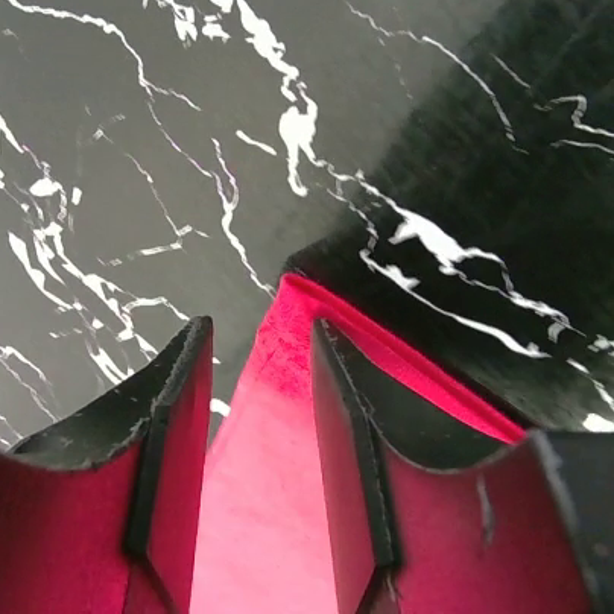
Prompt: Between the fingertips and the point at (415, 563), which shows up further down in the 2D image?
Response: the point at (415, 563)

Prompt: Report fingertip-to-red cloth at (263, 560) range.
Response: roughly 9.4 cm

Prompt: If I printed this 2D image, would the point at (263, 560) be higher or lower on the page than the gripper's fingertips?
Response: lower

